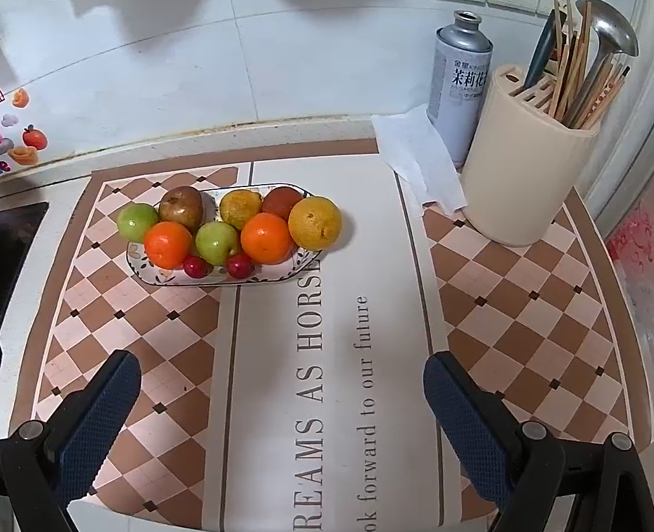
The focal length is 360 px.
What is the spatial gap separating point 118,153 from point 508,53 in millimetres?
692

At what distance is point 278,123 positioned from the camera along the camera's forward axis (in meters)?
0.55

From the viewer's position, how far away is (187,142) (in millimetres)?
553

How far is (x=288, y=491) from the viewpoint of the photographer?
31.5 centimetres

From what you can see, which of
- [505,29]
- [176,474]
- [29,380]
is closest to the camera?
[176,474]

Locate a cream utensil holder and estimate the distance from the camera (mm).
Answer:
(527, 184), 368 mm

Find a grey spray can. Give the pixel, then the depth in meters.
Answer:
[461,82], 0.407 meters

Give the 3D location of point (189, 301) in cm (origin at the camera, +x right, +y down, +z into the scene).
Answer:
(-17.4, 4.7, 43.2)

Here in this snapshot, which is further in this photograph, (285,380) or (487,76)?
(487,76)

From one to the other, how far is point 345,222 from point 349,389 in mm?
226

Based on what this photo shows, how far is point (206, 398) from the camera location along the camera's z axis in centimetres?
36.8

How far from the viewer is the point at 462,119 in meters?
0.46

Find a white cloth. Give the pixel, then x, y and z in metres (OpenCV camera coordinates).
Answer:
[423, 161], at (0.145, -0.152, 0.503)

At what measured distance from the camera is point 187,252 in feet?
1.39

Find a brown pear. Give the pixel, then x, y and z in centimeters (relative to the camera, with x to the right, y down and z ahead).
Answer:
(180, 207), at (-18.9, -7.6, 43.5)

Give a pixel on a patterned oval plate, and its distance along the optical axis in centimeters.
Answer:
(278, 274), 42.9 centimeters

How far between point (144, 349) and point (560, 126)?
540mm

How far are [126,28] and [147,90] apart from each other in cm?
11.7

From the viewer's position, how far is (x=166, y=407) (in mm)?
360

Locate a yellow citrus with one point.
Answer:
[314,223]

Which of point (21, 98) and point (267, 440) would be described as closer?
point (267, 440)

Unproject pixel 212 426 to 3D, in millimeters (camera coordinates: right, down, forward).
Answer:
(-121, 178, 351)

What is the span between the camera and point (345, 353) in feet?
1.30
